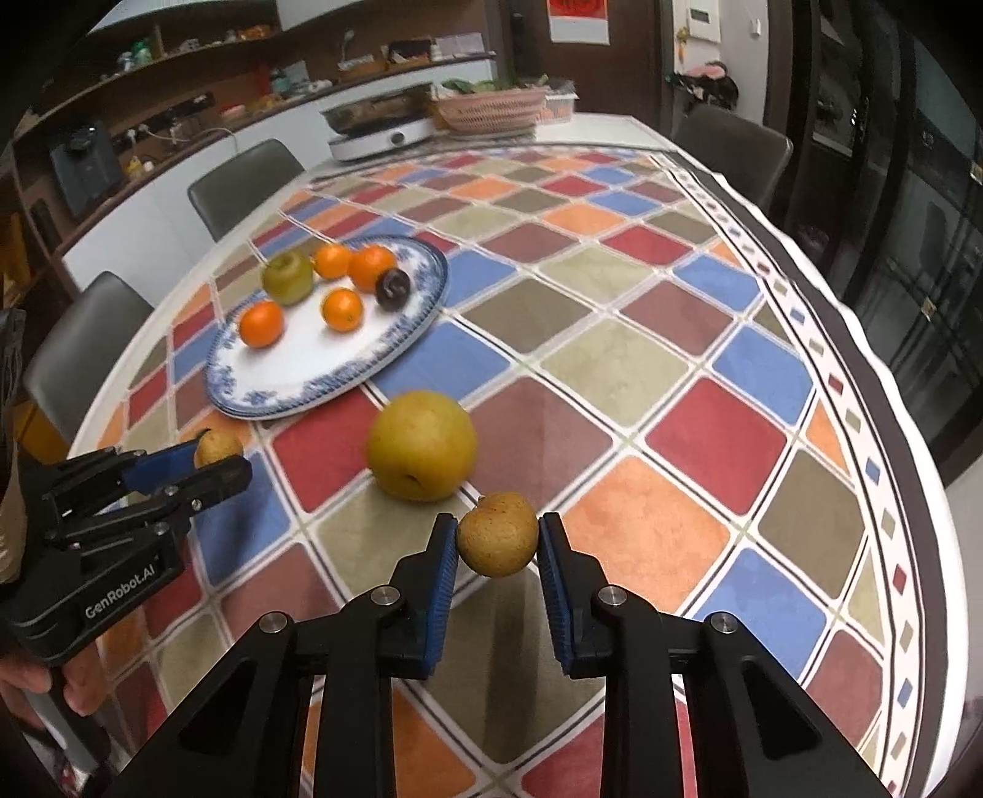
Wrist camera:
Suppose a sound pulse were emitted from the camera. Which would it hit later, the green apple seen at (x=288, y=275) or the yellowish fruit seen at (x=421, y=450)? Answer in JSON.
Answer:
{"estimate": "the green apple"}
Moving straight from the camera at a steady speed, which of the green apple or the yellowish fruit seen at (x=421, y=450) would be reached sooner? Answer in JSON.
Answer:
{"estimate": "the yellowish fruit"}
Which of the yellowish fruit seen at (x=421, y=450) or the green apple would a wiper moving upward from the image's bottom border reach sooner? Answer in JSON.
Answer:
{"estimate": "the yellowish fruit"}
